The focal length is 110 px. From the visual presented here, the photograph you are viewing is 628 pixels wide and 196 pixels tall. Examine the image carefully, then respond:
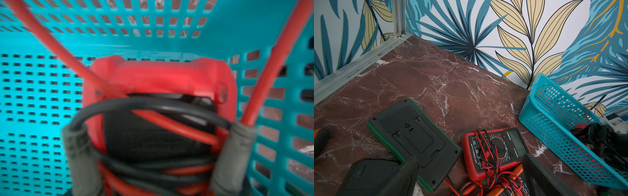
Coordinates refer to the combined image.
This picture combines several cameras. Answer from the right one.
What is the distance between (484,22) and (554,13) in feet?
0.82

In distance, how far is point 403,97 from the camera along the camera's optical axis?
0.921 feet

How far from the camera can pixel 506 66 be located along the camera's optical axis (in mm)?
537

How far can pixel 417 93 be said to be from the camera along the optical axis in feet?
0.99

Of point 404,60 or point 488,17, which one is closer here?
point 404,60

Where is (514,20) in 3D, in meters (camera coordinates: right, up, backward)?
(0.166, 0.272, -0.416)

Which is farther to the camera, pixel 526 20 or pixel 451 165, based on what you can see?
pixel 526 20

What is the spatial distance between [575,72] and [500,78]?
354 mm

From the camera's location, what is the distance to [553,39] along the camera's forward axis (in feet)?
1.45

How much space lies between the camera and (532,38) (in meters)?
0.45

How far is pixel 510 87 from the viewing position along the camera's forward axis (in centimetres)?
51.7

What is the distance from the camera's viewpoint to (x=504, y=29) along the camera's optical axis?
438mm

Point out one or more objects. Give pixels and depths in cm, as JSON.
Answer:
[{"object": "red ANENG meter", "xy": [501, 147], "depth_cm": 26.6}]

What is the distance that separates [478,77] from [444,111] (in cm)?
22.0

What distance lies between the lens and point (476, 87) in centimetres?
41.6

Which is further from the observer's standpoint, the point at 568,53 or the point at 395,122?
the point at 568,53

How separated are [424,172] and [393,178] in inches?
5.19

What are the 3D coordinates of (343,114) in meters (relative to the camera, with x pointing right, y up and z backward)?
(-0.246, -0.031, -0.212)
